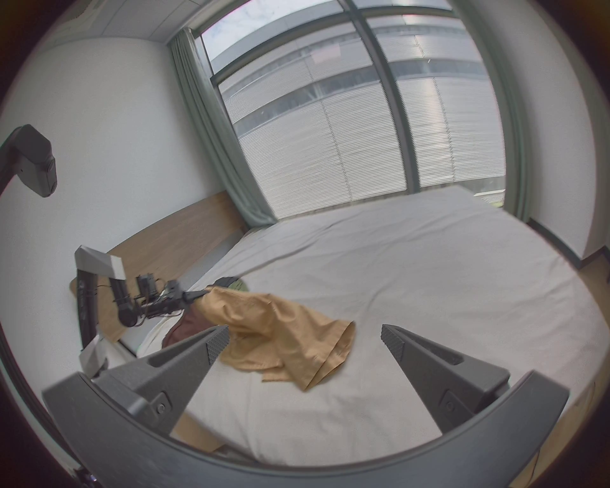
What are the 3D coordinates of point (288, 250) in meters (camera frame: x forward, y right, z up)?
(0.961, -0.098, -0.034)

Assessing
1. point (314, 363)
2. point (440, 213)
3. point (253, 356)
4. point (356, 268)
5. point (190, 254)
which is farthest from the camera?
point (190, 254)

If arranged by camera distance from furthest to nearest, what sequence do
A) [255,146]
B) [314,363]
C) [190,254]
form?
[255,146] → [190,254] → [314,363]

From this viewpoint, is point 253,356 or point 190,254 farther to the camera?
point 190,254

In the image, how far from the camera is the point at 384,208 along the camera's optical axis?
1035mm

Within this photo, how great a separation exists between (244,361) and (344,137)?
4.912ft

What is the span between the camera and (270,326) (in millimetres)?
441

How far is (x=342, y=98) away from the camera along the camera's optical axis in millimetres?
1007

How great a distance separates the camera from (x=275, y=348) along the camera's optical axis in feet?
1.36

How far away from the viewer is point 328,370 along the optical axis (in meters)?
0.32

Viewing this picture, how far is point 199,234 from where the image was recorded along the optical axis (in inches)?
45.29

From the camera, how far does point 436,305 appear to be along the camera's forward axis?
350 millimetres

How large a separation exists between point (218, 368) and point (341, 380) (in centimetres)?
38.1

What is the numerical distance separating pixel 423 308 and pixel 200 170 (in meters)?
1.77

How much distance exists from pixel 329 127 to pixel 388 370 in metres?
1.48

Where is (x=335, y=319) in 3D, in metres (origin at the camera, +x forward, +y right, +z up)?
(0.453, 0.091, -0.218)

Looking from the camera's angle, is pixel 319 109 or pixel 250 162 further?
pixel 250 162

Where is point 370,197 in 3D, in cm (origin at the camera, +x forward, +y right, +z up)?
(133.7, 56.6, 40.4)

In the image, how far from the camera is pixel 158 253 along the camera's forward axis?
0.84 meters

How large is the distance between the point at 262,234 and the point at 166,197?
830 millimetres

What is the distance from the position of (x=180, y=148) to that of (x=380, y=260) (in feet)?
5.54

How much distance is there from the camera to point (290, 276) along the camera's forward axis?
728mm

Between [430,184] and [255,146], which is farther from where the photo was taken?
[255,146]
